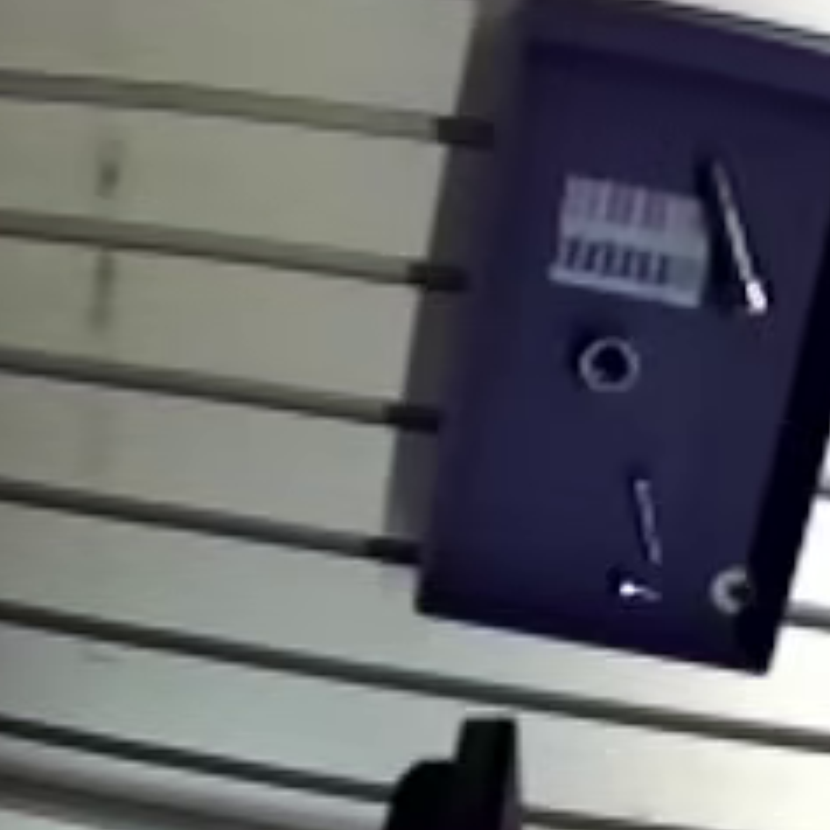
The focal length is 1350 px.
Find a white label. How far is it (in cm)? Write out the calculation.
Position in the image: (618, 236)
Opposite edges: (557, 225), (712, 256)
Size in the image = √((712 - 557)² + (256 - 225)²) = 158 px
Physical size ≈ 5.2 cm
Depth = focal length × physical size / size in the image = 1350 × 5.2 / 158 = 44.4 cm
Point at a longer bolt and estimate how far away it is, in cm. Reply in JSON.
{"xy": [737, 229], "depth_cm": 42.4}
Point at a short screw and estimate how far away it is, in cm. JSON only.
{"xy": [642, 520], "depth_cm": 46.5}
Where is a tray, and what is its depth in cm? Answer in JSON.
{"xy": [516, 443], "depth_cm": 45.8}
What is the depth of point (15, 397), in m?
0.452
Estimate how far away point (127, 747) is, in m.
0.509
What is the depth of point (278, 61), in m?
0.414
